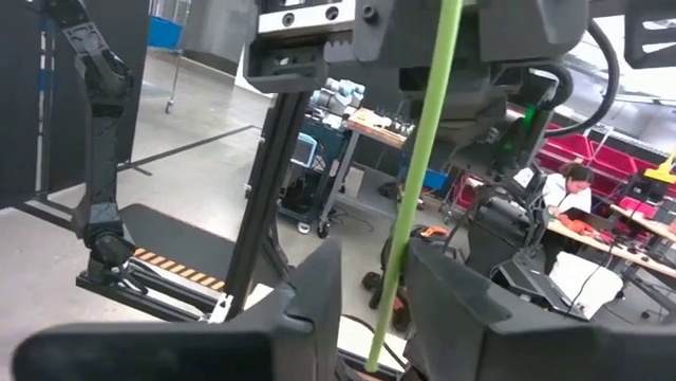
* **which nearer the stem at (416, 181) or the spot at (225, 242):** stem at (416, 181)
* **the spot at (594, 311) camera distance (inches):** 90.6
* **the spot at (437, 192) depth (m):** 4.133
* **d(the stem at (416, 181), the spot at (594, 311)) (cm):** 291.5
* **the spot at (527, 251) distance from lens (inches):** 17.8
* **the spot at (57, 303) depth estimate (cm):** 148.7
